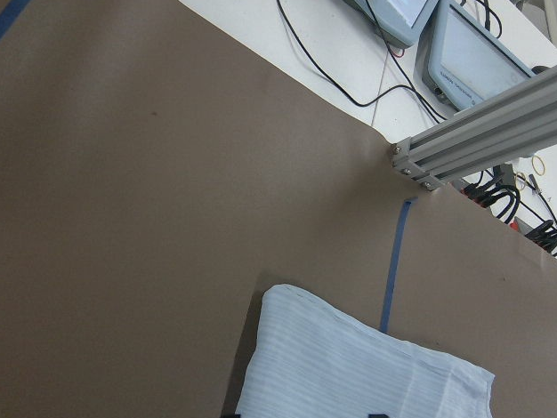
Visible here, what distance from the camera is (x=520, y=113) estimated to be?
0.351m

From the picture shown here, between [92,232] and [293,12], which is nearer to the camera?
[92,232]

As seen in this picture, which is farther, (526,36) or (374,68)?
(526,36)

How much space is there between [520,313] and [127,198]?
495 mm

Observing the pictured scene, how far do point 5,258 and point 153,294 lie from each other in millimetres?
97

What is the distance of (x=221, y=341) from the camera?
0.321m

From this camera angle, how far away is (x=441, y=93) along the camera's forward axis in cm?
72.4

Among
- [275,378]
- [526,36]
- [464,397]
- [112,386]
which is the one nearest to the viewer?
[112,386]

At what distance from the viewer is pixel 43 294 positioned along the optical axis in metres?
0.267

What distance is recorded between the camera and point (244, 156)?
1.224ft

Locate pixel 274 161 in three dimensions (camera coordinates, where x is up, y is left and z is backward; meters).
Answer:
(0.045, 0.004, -0.389)

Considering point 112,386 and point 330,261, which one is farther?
point 330,261

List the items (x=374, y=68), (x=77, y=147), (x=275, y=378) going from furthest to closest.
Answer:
(x=374, y=68)
(x=275, y=378)
(x=77, y=147)

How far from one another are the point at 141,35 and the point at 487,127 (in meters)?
0.314

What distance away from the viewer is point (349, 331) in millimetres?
380

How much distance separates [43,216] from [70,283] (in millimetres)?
49

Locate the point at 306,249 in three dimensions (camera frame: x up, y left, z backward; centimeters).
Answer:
(-3.8, -2.6, -38.3)

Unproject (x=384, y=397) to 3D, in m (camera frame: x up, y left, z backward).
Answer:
(-0.176, -0.100, -0.386)

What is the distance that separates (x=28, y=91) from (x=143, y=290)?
0.540 feet

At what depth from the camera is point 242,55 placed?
15.75 inches

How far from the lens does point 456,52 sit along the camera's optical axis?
29.82 inches

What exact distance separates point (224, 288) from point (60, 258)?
122mm

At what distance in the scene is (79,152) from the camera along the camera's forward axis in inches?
11.88
